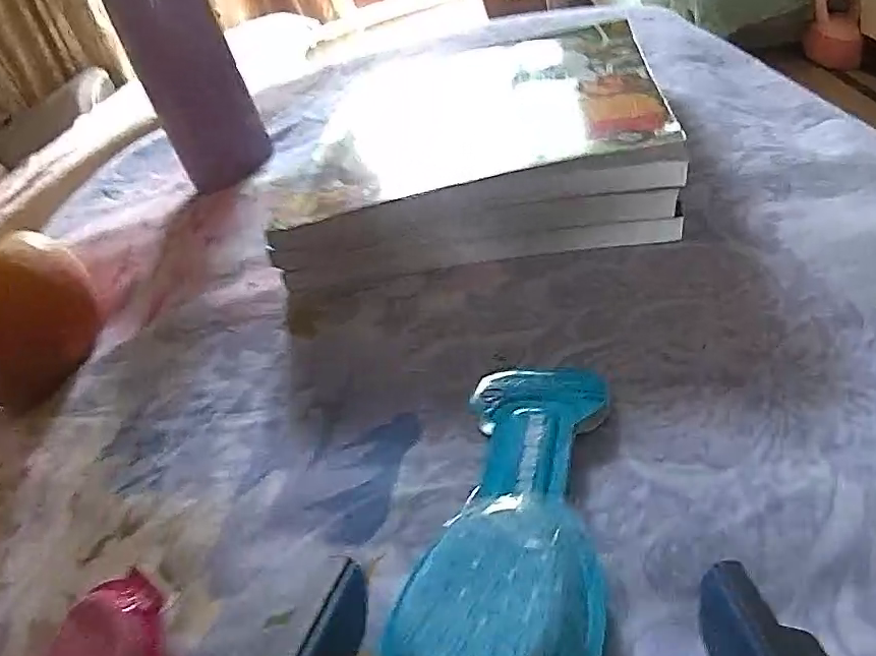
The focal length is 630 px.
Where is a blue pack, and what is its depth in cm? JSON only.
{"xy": [507, 603], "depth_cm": 11.0}
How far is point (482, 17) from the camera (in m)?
2.261
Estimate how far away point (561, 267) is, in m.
0.208
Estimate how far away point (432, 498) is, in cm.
15.3
